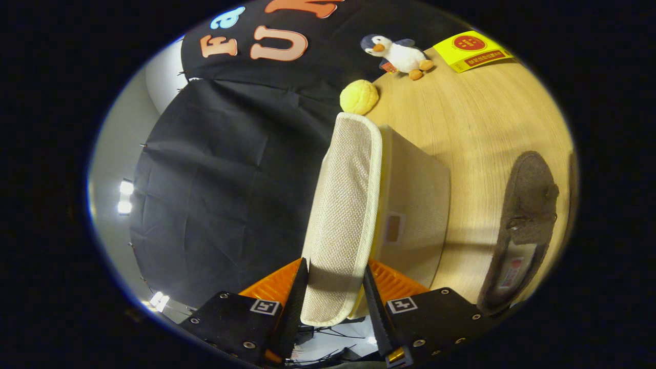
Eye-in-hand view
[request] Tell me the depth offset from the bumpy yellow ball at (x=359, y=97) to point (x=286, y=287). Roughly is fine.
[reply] I'd say -41 cm.
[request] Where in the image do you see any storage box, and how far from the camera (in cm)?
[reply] (x=417, y=205), 19 cm
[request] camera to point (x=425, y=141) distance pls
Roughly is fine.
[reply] The camera is 33 cm from point (x=425, y=141).
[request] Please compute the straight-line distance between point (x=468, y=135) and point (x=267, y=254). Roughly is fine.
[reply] Looks like 104 cm.
